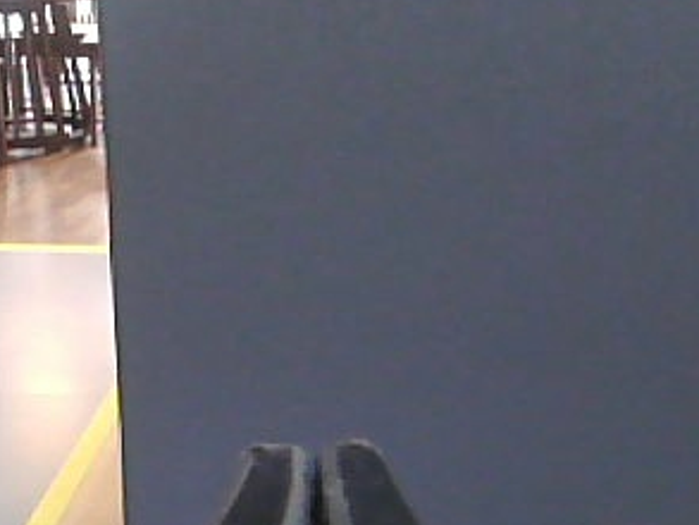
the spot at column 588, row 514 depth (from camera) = 22 inches
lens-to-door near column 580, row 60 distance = 19 inches
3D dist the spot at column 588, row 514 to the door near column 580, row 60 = 8 inches
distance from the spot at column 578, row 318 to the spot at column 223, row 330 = 6 inches
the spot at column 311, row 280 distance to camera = 21 inches
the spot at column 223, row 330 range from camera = 21 inches
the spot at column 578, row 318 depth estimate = 20 inches
